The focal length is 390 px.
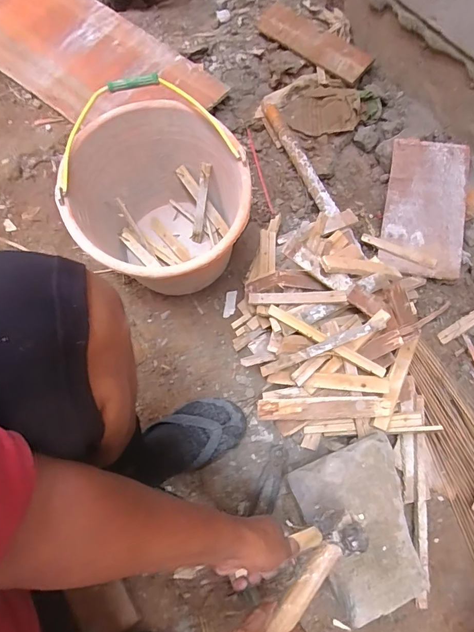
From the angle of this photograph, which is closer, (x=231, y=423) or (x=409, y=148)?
(x=231, y=423)

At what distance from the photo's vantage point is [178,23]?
1110 mm

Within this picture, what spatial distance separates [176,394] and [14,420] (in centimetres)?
46.3

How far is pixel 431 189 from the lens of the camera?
816 millimetres

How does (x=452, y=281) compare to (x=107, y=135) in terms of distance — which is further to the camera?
(x=452, y=281)

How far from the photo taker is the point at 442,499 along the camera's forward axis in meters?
0.643

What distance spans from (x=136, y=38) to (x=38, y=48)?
274mm

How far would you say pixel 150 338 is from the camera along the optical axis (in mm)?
776

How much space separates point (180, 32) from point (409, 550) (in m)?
1.300

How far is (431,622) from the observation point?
57.6 centimetres

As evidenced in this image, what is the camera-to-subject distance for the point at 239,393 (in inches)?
28.24

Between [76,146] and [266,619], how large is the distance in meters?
0.697

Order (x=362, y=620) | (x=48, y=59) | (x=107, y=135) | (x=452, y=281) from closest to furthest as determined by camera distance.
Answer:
(x=362, y=620)
(x=107, y=135)
(x=452, y=281)
(x=48, y=59)

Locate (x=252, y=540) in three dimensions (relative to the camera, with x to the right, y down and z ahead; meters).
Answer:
(0.018, 0.244, 0.424)

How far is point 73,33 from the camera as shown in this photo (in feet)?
3.390

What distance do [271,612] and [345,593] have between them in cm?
15.5

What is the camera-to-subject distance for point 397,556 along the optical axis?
0.526 metres

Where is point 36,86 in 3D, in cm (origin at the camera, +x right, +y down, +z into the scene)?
(-48.0, -55.2, 97.4)

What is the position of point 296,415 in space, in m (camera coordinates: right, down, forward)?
(0.096, 0.159, 0.621)

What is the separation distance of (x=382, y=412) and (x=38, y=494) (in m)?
0.507

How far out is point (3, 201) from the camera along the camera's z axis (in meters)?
0.896

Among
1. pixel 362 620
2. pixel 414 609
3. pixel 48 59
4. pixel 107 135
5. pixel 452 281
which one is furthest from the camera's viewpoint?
pixel 48 59

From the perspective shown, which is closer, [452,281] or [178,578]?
[178,578]
